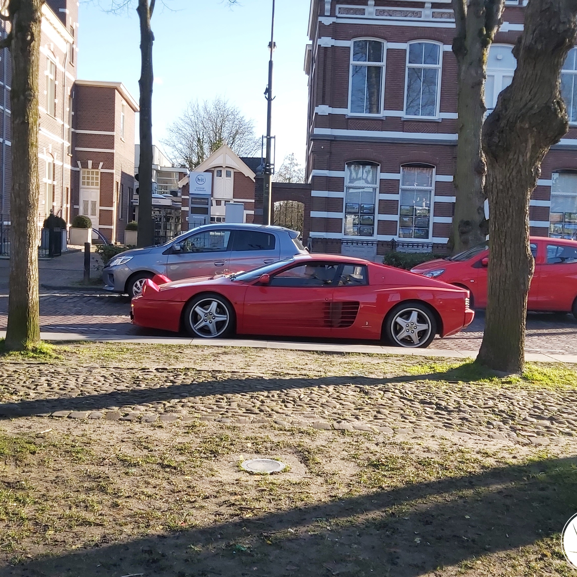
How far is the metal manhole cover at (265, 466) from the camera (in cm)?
505.1
